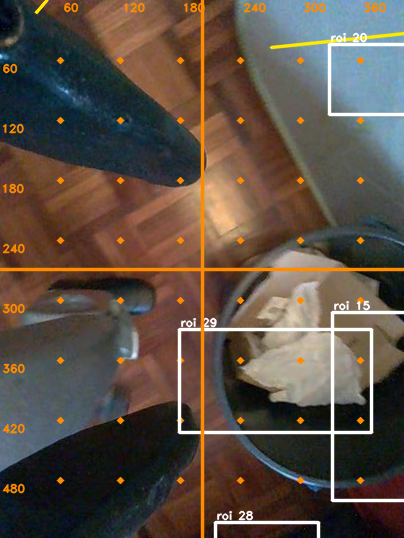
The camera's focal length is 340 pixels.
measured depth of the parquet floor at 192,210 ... 63.6 cm
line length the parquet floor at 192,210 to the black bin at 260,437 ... 40.1 cm
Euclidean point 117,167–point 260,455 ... 36.3 cm
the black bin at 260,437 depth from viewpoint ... 39.1 cm
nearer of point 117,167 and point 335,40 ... point 117,167
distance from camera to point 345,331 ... 49.5 cm
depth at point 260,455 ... 36.1 cm
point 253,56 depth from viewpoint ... 58.2 cm
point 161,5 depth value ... 60.8 cm
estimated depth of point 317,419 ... 45.0 cm
